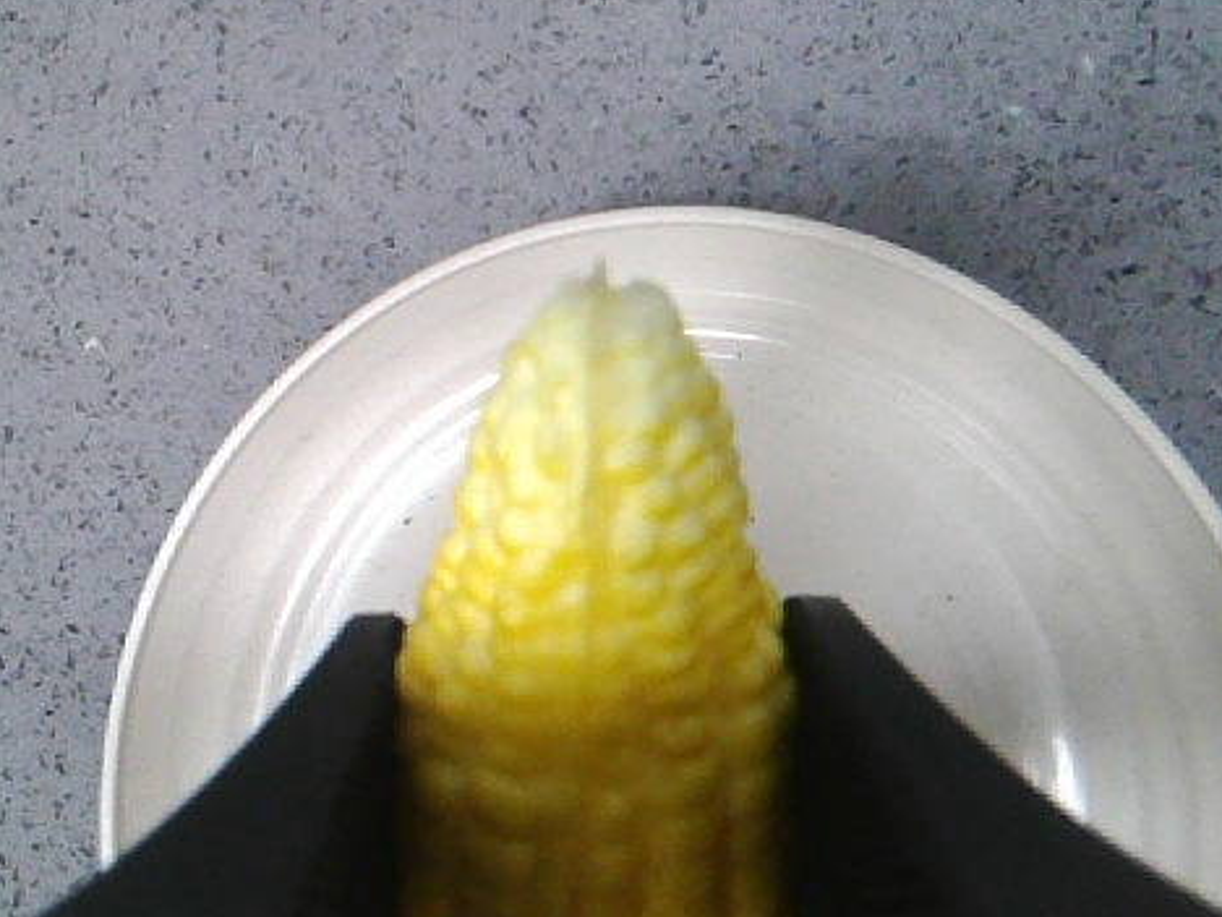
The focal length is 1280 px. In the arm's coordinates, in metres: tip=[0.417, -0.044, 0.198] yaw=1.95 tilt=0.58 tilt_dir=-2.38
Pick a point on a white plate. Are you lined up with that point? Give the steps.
White plate: pixel (954, 476)
Spot straight below the gripper: (589, 704)
Offset right in the image ≈ 0.040 m
Offset up in the image ≈ 0.029 m
Image right, in the arm's axes = (cos(yaw), sin(yaw)) = (cos(1.95), sin(1.95)) = (-0.370, 0.929)
Image up, in the arm's axes = (-sin(yaw), cos(yaw)) = (-0.929, -0.370)
Move = offset right * image right + offset up * image up = 0.040 * (-0.370, 0.929) + 0.029 * (-0.929, -0.370) = (-0.042, 0.026) m
New position = tip + move = (0.417, -0.044) + (-0.042, 0.026) = (0.375, -0.018) m
Distance to move = sqrt((-0.042)^2 + 0.026^2) = 0.049 m
Lined up (within 0.02 m)? 0.049 >= 0.02, so no
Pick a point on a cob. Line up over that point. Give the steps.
Cob: pixel (596, 683)
Spot straight below the gripper: (589, 704)
Offset right in the image ≈ 0.006 m
Offset up in the image ≈ 0.004 m
Image right, in the arm's axes = (cos(yaw), sin(yaw)) = (cos(1.95), sin(1.95)) = (-0.370, 0.929)
Image up, in the arm's axes = (-sin(yaw), cos(yaw)) = (-0.929, -0.370)
Move = offset right * image right + offset up * image up = 0.006 * (-0.370, 0.929) + 0.004 * (-0.929, -0.370) = (-0.006, 0.004) m
New position = tip + move = (0.417, -0.044) + (-0.006, 0.004) = (0.411, -0.040) m
Distance to move = sqrt((-0.006)^2 + 0.004^2) = 0.007 m
Lined up already (within 0.02 m)? 0.007 < 0.02, so yes
